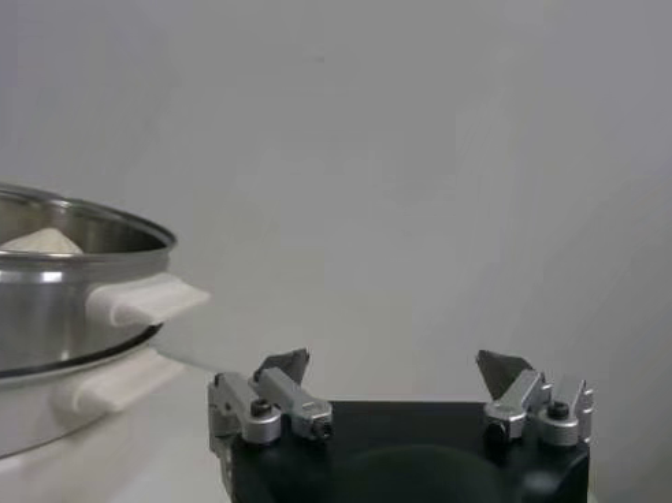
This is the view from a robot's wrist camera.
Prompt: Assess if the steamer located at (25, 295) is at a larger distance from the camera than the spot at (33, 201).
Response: No.

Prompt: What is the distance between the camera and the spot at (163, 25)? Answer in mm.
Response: 649 millimeters.

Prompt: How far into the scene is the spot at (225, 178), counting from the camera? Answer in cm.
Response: 65.1 centimeters.

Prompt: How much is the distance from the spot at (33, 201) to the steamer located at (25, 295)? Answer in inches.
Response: 10.6 inches.

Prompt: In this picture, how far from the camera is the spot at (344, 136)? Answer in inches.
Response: 24.0 inches.

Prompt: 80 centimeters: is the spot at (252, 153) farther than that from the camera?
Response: No.

